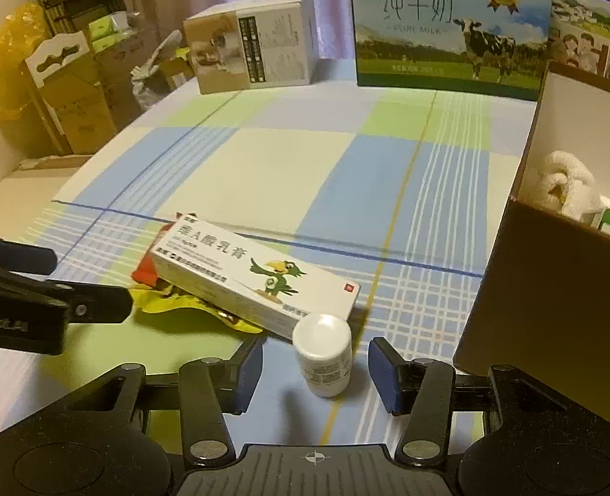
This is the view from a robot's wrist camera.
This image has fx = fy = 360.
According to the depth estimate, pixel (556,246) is 10.3 cm from the camera.
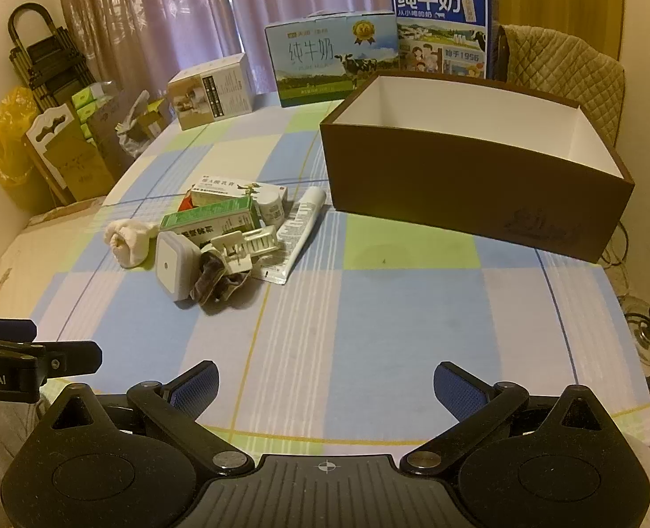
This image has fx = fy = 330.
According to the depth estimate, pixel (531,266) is 31.2 cm from the camera.
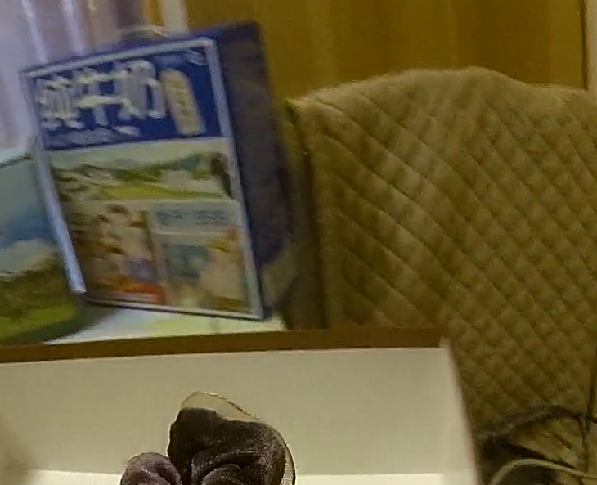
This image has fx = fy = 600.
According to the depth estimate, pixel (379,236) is 69.3 cm from the camera.
